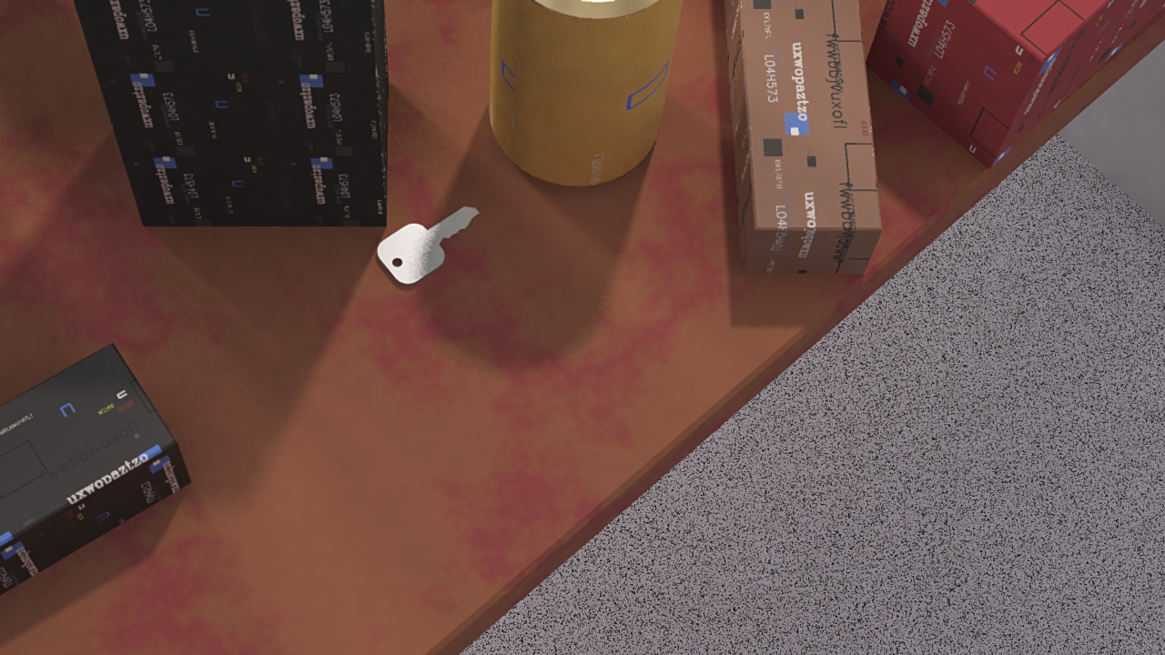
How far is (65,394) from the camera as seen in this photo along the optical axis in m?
0.664

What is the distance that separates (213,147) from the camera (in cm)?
68.5

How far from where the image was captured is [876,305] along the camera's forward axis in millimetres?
1582

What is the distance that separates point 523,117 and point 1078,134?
1019 mm

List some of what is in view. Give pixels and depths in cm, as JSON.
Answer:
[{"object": "key", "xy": [421, 247], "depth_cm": 73.6}]

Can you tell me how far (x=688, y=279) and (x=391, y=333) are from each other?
112 millimetres

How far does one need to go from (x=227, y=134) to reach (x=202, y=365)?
9.0 centimetres

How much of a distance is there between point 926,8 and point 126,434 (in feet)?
1.066

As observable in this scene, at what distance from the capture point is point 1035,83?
2.341ft

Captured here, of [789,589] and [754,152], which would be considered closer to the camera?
[754,152]

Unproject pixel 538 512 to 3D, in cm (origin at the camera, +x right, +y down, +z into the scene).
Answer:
(-1.6, 6.5, 69.9)

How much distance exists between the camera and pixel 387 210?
0.745 metres

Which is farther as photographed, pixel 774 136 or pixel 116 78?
pixel 774 136

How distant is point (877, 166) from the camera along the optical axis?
76.6 centimetres

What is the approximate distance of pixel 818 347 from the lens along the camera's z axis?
1563 millimetres

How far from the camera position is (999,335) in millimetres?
1577

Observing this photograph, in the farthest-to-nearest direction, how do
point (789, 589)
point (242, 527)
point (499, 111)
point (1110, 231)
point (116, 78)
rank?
point (1110, 231), point (789, 589), point (499, 111), point (242, 527), point (116, 78)

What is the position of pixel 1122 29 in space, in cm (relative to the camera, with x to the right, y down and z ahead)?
(21.0, -11.6, 76.9)
